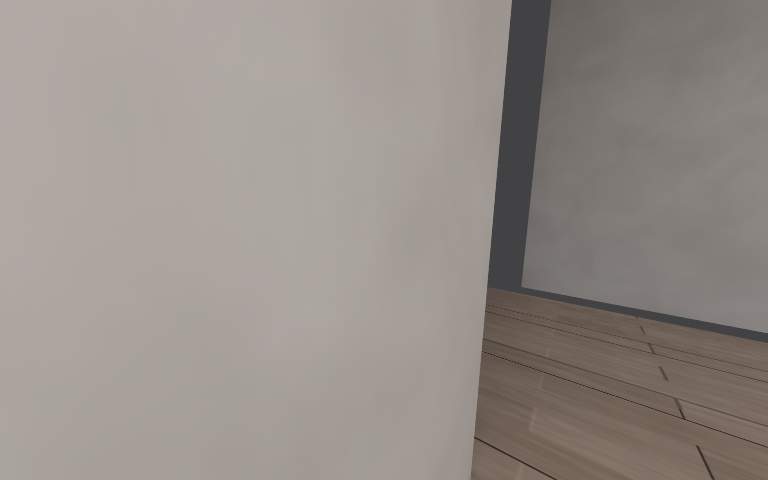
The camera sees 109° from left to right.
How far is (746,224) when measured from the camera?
163.9 cm

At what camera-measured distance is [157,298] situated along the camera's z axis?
13.2cm

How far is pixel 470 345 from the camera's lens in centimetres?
58.0

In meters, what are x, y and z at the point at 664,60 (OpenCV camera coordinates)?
(1.808, -1.157, 1.768)

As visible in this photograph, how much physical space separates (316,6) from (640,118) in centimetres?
253.5

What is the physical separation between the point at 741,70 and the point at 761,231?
0.945m

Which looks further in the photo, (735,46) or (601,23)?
(601,23)

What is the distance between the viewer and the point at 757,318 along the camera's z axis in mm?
1650

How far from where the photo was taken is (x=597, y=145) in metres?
2.005

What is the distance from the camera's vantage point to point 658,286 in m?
1.890

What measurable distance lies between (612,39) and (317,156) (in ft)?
8.880

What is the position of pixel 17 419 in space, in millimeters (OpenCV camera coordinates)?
(-136, 66, 101)

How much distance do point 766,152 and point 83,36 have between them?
276.5cm

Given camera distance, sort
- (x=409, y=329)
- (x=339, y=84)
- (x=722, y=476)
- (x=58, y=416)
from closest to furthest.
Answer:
1. (x=58, y=416)
2. (x=339, y=84)
3. (x=409, y=329)
4. (x=722, y=476)

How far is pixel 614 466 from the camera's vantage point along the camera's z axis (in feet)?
2.514

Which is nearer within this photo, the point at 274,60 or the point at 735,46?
the point at 274,60

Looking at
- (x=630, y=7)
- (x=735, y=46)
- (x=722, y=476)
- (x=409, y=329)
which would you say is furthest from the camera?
(x=630, y=7)

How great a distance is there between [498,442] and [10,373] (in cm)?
104.5

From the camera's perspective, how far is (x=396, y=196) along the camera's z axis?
11.43 inches

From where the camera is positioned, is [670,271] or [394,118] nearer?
[394,118]

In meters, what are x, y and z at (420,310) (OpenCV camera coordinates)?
(0.049, 0.094, 0.367)

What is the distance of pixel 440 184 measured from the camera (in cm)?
37.5

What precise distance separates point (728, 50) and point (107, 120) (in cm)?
282.4
